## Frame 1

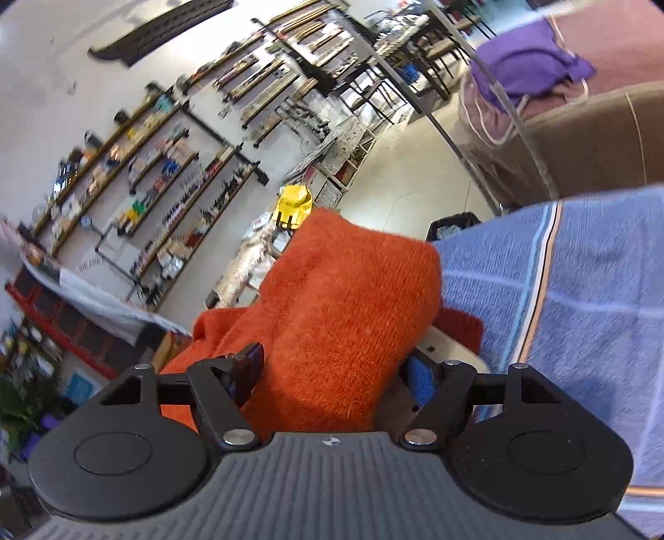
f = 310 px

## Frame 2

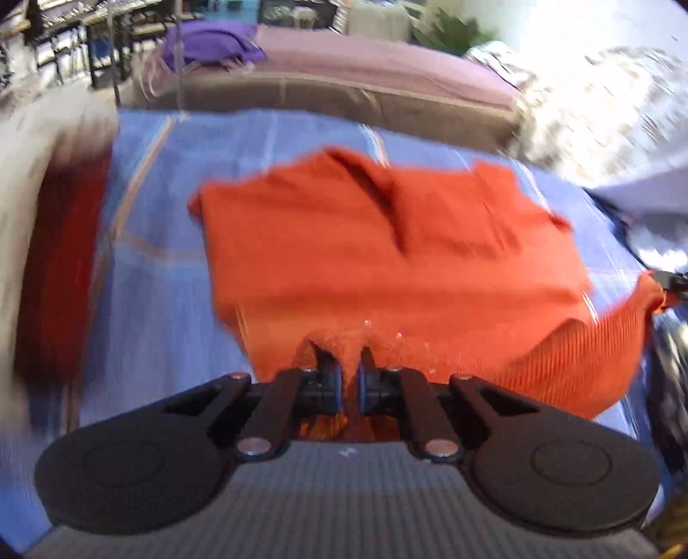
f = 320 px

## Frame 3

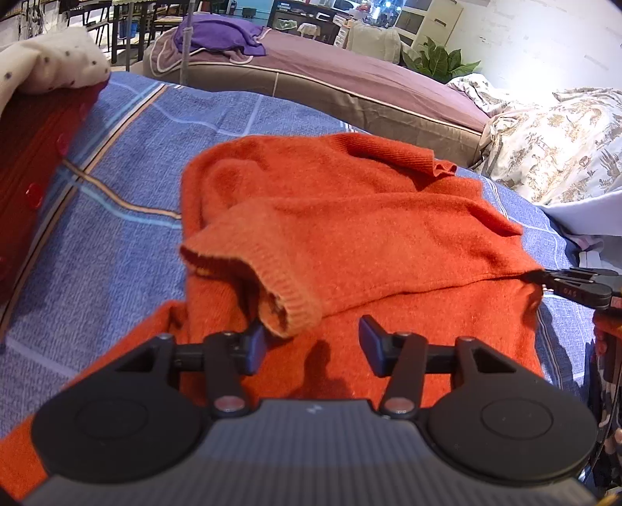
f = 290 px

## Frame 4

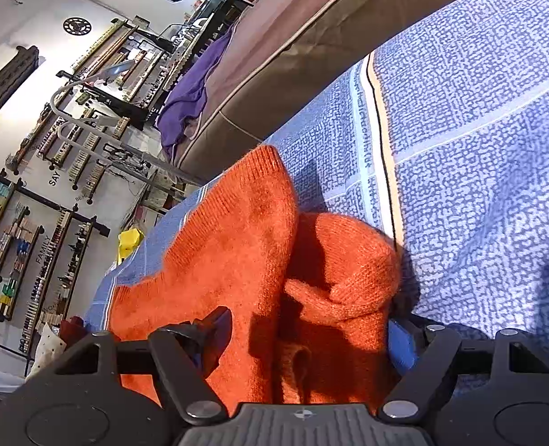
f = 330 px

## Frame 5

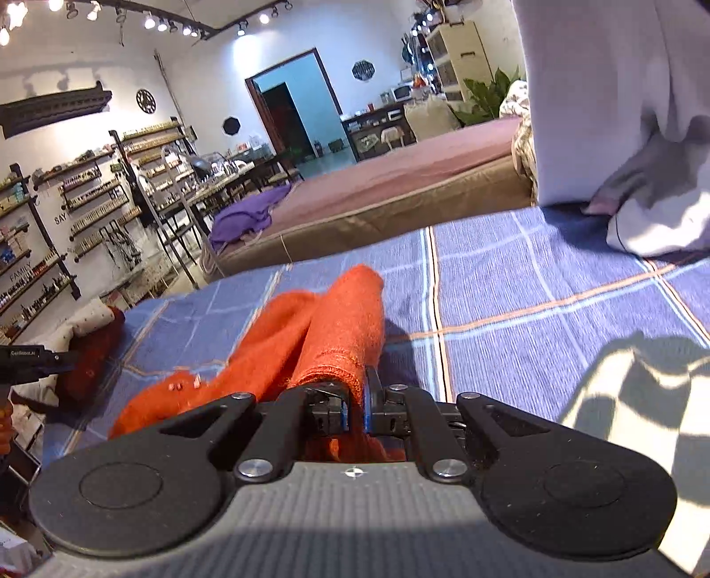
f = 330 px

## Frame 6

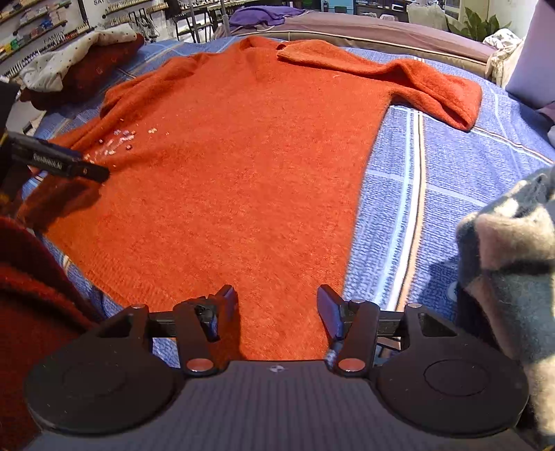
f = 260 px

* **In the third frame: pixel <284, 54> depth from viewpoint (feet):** 2.2
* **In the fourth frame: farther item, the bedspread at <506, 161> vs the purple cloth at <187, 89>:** purple cloth
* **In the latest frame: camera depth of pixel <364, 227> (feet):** 0.6
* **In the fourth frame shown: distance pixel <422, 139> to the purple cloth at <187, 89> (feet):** 2.8
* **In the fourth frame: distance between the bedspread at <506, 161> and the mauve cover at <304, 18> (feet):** 1.9
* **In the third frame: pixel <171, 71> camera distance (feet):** 1.9
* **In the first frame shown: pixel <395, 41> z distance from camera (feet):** 7.1
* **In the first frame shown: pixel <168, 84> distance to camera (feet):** 6.4
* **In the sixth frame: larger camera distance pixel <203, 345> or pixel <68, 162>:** pixel <68, 162>
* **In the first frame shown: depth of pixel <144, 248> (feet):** 5.9
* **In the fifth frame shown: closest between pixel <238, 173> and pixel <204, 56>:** pixel <238, 173>
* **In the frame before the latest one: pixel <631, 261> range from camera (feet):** 1.0
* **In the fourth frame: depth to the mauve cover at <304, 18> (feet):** 1.9
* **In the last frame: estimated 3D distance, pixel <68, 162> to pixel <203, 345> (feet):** 0.8
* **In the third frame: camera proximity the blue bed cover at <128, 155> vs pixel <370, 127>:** blue bed cover at <128, 155>
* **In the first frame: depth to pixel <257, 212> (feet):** 7.8
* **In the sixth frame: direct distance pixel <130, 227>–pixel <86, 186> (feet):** 0.4
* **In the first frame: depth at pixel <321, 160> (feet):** 8.6
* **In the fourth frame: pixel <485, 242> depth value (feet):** 0.4
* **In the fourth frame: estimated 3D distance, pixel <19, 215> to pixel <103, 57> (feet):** 8.1
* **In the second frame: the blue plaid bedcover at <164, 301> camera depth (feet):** 0.8
